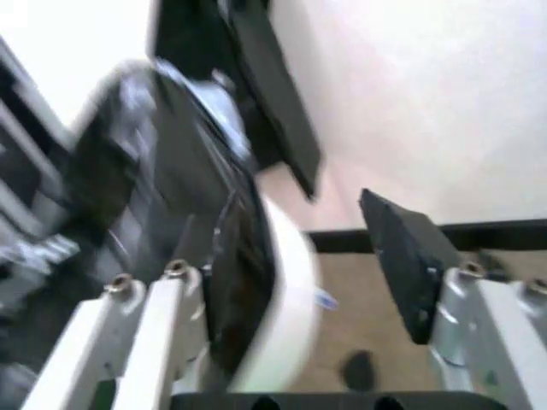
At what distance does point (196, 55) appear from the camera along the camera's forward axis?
43.5cm

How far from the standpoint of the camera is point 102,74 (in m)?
0.61

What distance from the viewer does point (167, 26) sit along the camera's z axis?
420 millimetres

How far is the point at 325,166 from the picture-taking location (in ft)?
1.74

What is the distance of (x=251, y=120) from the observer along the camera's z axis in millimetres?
493
